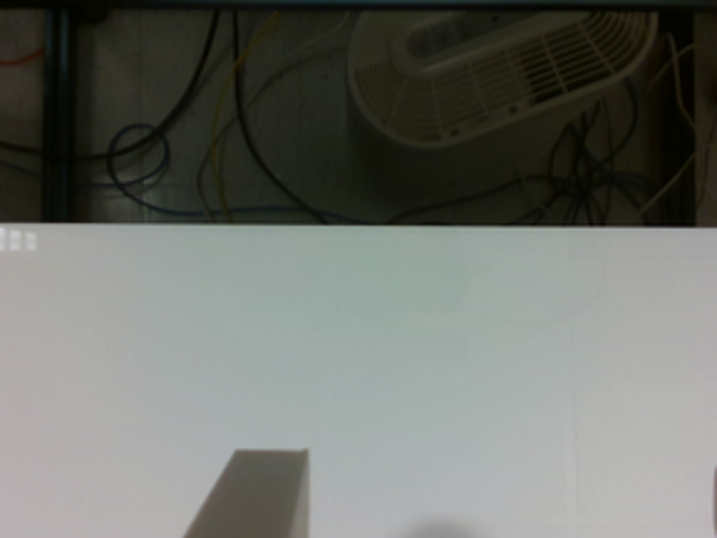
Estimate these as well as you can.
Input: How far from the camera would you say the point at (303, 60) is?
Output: It's 143.6 centimetres away.
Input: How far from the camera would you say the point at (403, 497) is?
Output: It's 44.6 centimetres away.
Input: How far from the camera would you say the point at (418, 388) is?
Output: It's 44.8 centimetres away.
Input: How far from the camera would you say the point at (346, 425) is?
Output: It's 44.7 centimetres away.
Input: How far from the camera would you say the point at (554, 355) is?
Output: It's 45.0 centimetres away.
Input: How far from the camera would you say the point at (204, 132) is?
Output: It's 143.5 centimetres away.
